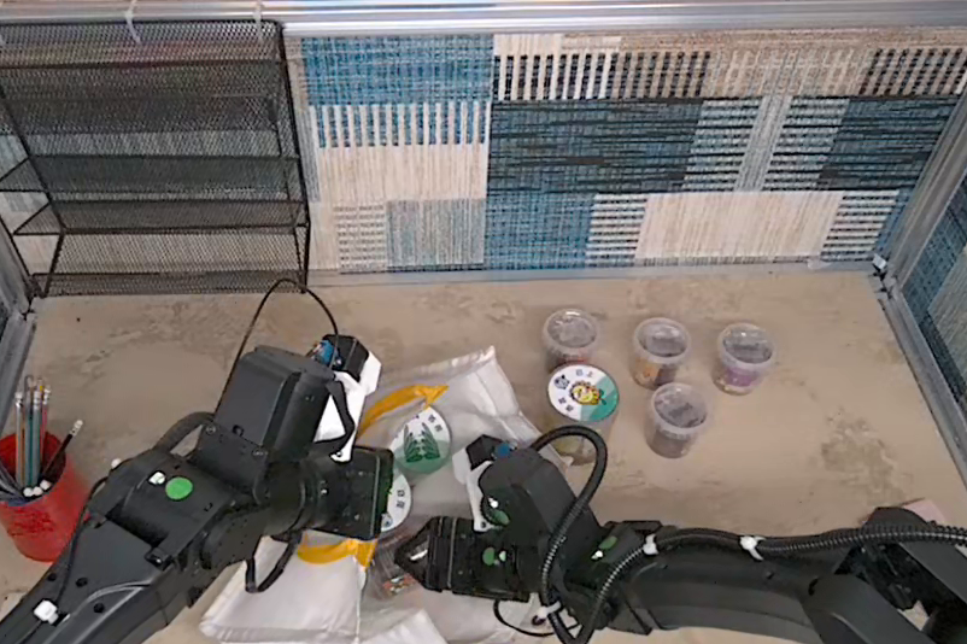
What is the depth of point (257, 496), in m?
0.564
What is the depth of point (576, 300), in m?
1.220
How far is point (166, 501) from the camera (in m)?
0.523
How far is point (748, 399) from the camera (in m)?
1.099
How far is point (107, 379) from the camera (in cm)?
113.8
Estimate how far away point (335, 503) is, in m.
0.655
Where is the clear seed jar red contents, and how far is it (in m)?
(661, 339), 1.086 m
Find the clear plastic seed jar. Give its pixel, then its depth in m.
(574, 331), 1.101 m
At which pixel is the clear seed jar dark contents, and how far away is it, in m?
(744, 350), 1.076 m
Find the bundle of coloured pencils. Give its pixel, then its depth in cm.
(31, 398), 90.9 cm
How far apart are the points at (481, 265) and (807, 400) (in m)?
0.452
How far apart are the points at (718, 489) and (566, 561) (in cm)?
37.7
